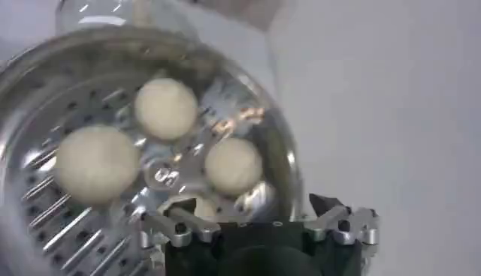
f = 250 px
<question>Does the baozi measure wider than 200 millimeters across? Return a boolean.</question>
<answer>False</answer>
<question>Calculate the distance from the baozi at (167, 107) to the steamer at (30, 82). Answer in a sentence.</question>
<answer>It comes to 121 millimeters.</answer>
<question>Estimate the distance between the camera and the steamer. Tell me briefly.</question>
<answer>216 millimeters or so.</answer>
